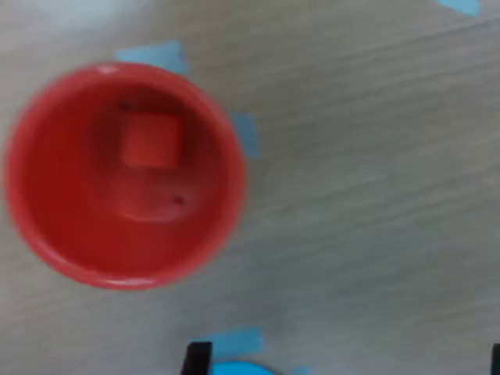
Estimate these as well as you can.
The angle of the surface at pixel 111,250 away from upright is 1°.
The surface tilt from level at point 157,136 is 6°.
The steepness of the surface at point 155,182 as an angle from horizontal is 2°.
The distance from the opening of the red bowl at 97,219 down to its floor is 0.068 metres.
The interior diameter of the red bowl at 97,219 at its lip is 0.084 metres.
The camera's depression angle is 74°.
